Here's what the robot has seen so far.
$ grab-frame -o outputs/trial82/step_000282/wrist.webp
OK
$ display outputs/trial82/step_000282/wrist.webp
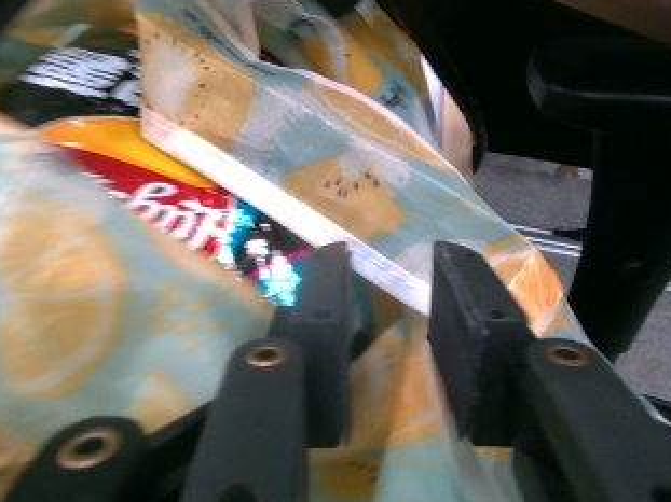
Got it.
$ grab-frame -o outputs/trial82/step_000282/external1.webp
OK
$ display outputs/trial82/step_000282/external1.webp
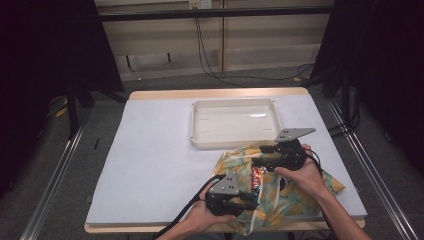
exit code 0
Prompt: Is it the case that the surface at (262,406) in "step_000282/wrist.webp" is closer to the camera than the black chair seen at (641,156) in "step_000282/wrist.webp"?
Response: yes

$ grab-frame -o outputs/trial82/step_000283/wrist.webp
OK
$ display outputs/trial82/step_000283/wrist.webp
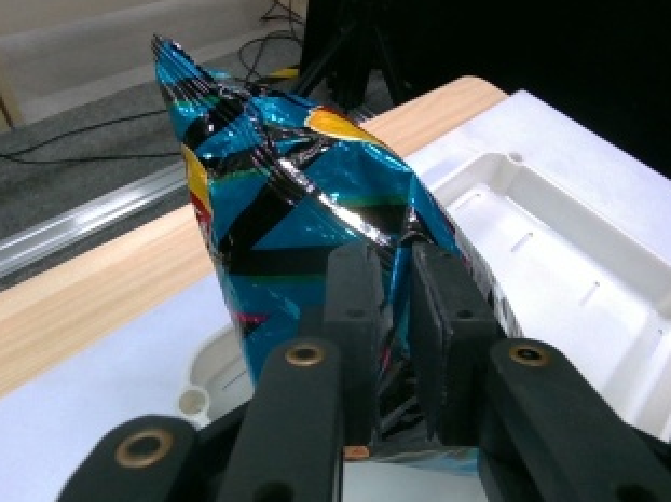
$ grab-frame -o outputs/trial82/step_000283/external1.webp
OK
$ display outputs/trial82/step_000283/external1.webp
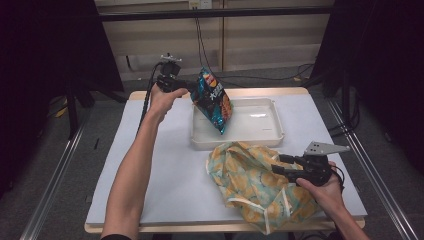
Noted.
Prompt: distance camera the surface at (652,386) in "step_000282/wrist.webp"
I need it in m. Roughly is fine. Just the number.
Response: 1.13

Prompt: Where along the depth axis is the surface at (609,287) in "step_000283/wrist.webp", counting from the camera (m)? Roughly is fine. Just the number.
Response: 0.36

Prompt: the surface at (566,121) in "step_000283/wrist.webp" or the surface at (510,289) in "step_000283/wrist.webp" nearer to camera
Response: surface at (510,289) in "step_000283/wrist.webp"

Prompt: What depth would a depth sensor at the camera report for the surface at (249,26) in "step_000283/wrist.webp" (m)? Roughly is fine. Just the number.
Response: 1.78

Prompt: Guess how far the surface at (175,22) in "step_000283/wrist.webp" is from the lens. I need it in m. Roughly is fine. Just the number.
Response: 1.55

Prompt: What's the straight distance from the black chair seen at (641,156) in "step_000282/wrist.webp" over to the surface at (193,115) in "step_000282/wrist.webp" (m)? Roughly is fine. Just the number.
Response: 0.27

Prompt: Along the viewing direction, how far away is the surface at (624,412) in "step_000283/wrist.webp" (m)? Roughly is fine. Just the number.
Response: 0.30

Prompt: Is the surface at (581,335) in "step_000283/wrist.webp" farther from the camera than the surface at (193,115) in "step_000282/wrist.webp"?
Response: yes

